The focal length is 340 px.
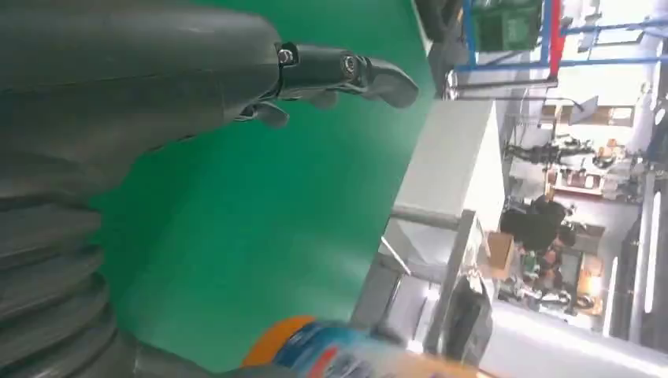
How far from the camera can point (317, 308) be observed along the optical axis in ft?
1.624

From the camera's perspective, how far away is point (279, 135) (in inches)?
15.23
